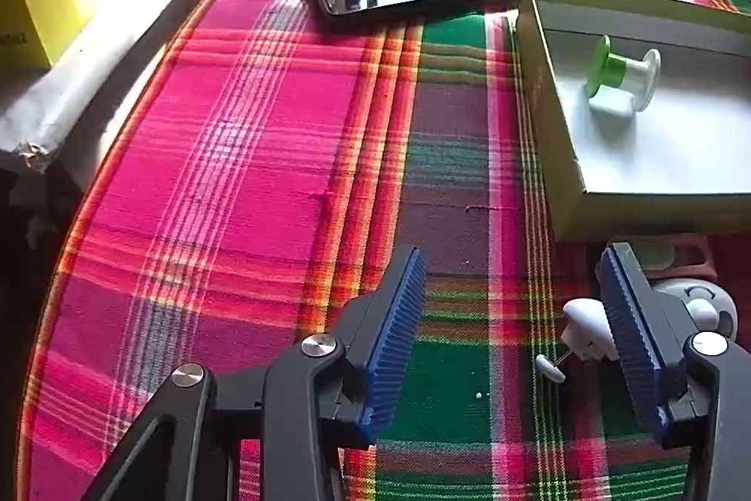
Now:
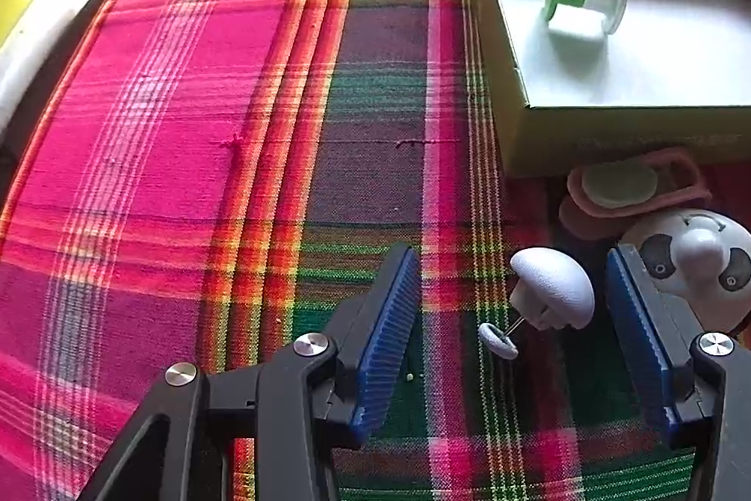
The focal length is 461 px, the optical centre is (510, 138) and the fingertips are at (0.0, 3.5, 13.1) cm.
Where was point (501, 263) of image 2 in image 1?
[551, 309]
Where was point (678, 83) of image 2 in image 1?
[695, 168]
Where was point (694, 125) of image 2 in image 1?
[707, 208]
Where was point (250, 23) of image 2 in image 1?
[328, 85]
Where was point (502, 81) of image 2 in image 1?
[558, 165]
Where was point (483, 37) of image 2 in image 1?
[536, 120]
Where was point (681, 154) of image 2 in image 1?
[696, 239]
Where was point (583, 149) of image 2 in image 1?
[620, 224]
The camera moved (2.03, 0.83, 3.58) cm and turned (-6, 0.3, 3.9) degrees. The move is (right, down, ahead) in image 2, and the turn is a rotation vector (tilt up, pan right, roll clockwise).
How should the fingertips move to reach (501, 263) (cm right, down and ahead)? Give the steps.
In image 1: (551, 309)
Lens distortion: small
With the camera's turn undone = (551, 309) rotated by (6, -0.3, -3.9) degrees = (557, 253)
Parallax in x = 557 - 501 = 56 px
Pixels from centre = 557 - 510 = 47 px
Depth = (focal length × move right - pixels from centre × move ahead) / parallax = (461 × 2.03 - 47 × 3.58) / 56 = (935.83 - 168.26) / 56 = 767.57 / 56 = 13.7 cm
Right of the camera = (x - centre x) × depth / focal length = (501 - 510) × 13.7 / 461 = -0.3 cm
Down from the camera = (y - centre y) × depth / focal length = (263 - 138) × 13.7 / 461 = 3.7 cm
From the fingertips = (right, down, depth) - fingertips = (-0.3, 3.7, 13.7) - (0.0, 3.5, 13.1) = (-0.3, 0.2, 0.6) cm
Is that point where the fingertips would close? maybe
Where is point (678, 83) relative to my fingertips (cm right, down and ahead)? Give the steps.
In image 1: (695, 168)
Lens distortion: too large to triangulate
Estimated depth ≈ 18.6 cm
Right of the camera ≈ 7.1 cm
Down from the camera ≈ -2.3 cm
From the fingertips = (right, down, depth) - fingertips = (7.1, -2.3, 18.6) - (0.0, 3.5, 13.1) = (7.1, -5.8, 5.5) cm
Is that point where the fingertips would close? no
